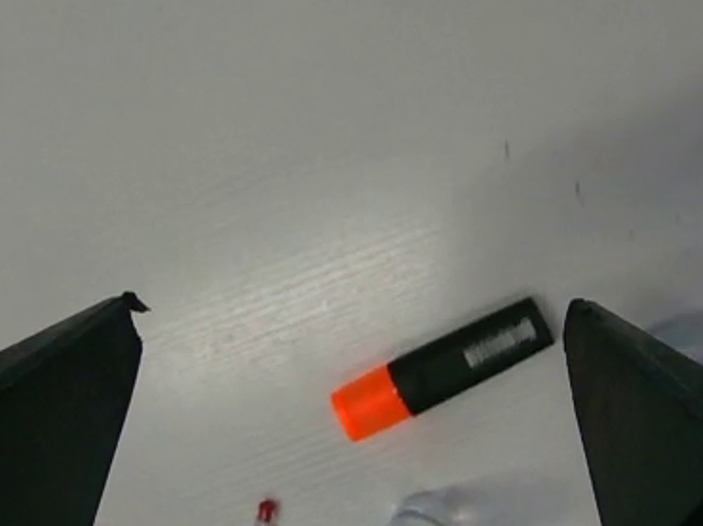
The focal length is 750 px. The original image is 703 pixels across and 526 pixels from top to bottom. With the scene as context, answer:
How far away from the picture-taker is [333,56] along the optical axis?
13.81 inches

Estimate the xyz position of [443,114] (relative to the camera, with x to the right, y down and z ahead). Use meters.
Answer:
(0.042, -0.068, 0.339)

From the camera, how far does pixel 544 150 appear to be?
329mm

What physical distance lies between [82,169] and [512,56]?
0.743 feet

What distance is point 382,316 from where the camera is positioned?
35.6 centimetres

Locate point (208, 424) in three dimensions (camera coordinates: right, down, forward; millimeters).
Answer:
(-72, 81, 385)

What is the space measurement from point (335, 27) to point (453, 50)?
0.058m

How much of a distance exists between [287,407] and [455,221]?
4.86 inches

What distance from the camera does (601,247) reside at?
32.6cm

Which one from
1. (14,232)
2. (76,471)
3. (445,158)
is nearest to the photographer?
(76,471)

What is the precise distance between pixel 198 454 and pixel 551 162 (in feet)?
0.747

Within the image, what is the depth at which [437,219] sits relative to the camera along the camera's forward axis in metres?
0.344

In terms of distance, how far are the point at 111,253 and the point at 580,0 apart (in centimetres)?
26.1

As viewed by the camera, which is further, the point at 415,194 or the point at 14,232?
the point at 14,232

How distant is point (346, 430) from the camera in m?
0.349

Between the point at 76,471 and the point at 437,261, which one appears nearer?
the point at 76,471

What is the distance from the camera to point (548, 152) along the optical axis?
32.9 cm

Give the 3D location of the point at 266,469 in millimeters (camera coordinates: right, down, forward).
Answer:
(-42, 103, 379)

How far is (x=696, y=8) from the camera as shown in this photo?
0.306 metres

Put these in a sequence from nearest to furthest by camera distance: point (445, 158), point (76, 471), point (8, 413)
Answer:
1. point (8, 413)
2. point (76, 471)
3. point (445, 158)

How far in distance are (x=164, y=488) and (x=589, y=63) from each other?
0.974ft

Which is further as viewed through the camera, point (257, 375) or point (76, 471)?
point (257, 375)

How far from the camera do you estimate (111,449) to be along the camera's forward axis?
0.141 m
